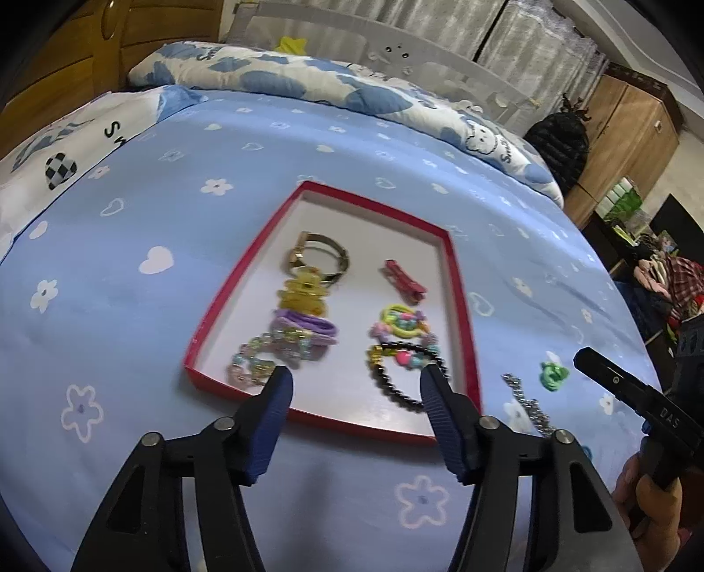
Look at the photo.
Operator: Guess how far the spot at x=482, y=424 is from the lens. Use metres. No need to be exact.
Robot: Close to 0.07 metres.
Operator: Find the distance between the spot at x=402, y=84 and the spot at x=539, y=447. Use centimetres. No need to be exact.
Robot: approx 135 centimetres
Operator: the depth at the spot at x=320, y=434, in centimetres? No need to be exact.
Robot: Looks like 16 centimetres.
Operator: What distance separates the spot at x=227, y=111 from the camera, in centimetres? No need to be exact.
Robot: Around 49 centimetres.
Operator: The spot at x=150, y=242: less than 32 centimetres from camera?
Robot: yes
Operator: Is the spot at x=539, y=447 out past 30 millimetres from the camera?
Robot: yes
